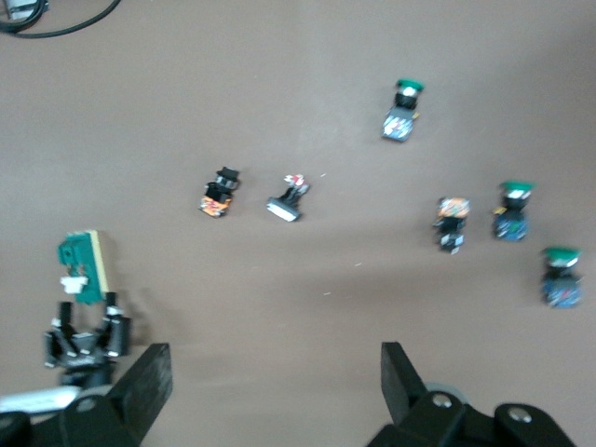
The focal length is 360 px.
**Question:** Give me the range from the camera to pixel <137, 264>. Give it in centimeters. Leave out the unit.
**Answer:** 61.5

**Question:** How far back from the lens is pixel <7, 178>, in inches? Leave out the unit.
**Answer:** 24.9

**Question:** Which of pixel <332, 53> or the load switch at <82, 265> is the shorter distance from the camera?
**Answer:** pixel <332, 53>

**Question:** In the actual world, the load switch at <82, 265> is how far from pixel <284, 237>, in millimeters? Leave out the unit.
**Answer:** 343

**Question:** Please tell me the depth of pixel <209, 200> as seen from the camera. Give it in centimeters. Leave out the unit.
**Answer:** 54.8

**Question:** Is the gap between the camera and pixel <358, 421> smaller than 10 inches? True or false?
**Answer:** False

